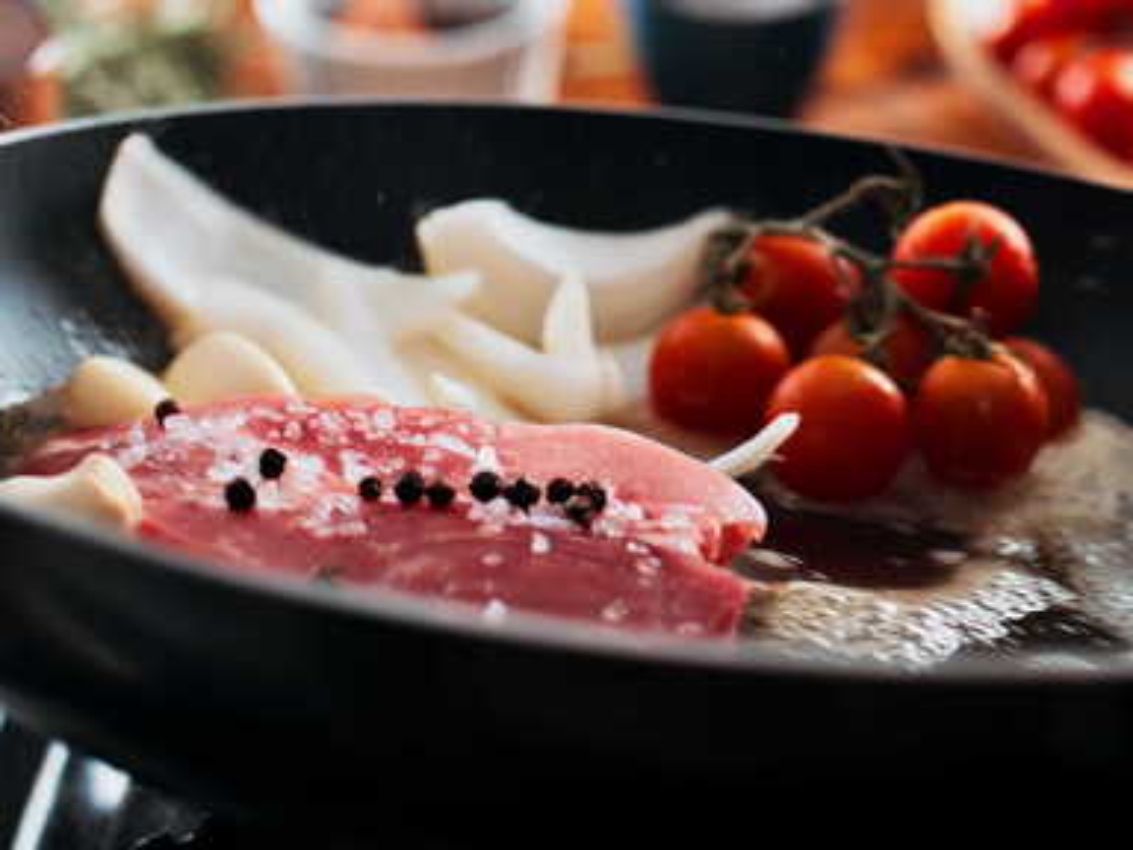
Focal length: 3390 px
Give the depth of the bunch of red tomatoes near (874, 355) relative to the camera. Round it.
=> 69 cm
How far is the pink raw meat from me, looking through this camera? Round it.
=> 57 cm
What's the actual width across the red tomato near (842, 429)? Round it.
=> 3 cm
